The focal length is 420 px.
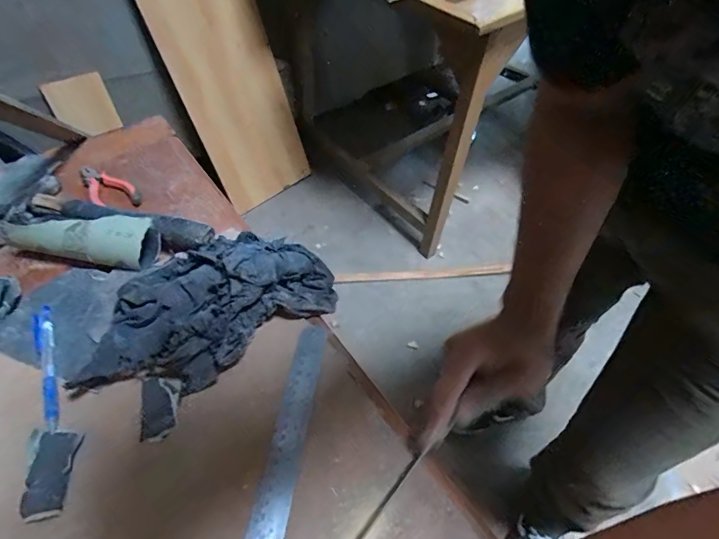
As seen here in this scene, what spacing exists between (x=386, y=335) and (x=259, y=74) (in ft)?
3.64

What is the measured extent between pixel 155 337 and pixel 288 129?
5.075 feet

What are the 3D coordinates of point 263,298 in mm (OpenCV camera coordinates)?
(-97, 29, 423)

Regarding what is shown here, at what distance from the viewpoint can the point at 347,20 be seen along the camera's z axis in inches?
67.63

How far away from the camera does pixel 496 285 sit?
1.39 metres

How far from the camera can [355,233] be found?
157.8 centimetres

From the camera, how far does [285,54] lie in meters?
1.55

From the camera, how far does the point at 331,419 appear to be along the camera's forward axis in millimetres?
384

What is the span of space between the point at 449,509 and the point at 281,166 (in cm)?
162.2

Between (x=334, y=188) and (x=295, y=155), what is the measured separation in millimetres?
264

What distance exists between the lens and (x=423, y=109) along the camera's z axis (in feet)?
7.06

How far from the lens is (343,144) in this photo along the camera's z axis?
1.92m

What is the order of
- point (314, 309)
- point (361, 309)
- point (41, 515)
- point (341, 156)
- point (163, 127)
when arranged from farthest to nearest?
point (341, 156) > point (361, 309) > point (163, 127) > point (314, 309) > point (41, 515)

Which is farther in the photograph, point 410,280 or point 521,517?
point 410,280

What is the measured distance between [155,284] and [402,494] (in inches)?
11.71

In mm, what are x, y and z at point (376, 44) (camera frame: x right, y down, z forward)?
(77, -1025, 1877)

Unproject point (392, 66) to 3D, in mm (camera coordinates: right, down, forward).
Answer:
(155, -970, 1976)

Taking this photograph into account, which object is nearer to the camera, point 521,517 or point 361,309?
point 521,517

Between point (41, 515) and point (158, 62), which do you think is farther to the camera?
point (158, 62)

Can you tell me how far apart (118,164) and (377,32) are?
164.0cm

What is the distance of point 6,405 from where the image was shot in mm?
371

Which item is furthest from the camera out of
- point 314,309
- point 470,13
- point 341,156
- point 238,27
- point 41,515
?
point 341,156

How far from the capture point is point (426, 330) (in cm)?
131.4
